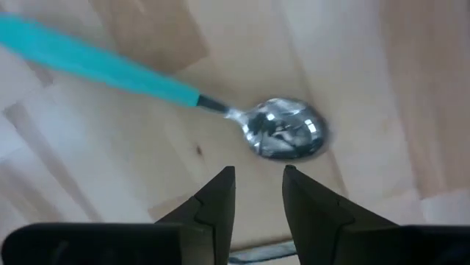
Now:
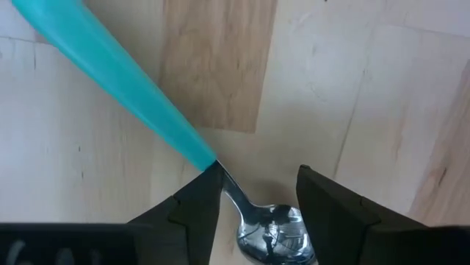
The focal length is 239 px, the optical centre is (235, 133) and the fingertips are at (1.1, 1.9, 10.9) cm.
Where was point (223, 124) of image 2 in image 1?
[185, 63]
